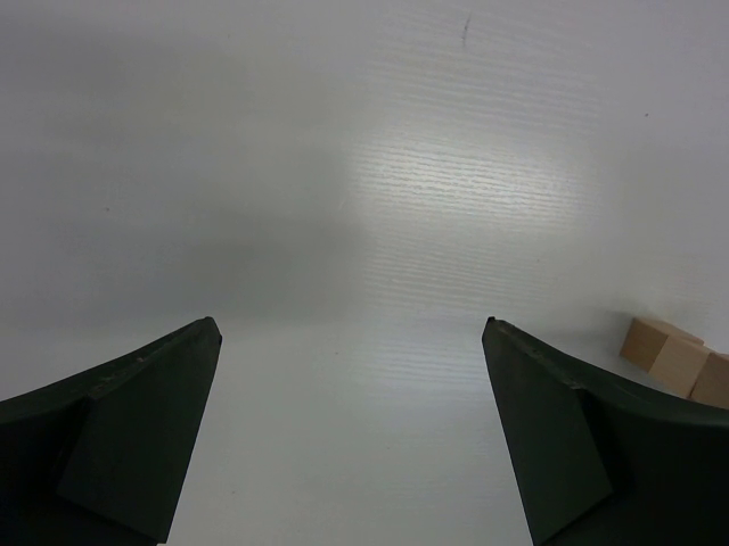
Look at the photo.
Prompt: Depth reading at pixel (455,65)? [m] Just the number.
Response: 0.239

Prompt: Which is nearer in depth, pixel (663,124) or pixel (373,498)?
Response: pixel (663,124)

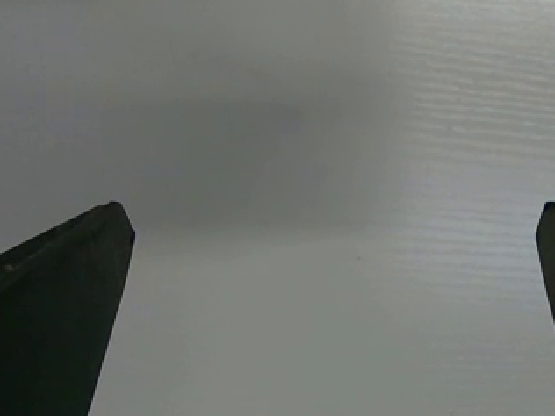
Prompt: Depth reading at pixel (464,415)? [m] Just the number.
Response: 0.273

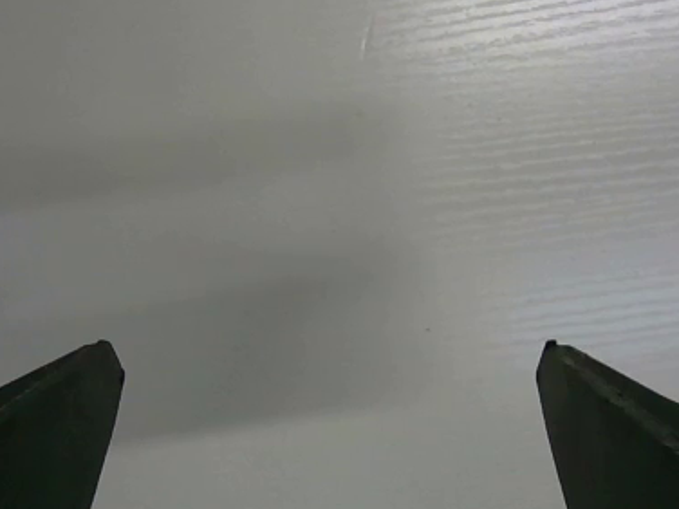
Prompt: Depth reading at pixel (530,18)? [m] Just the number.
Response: 0.200

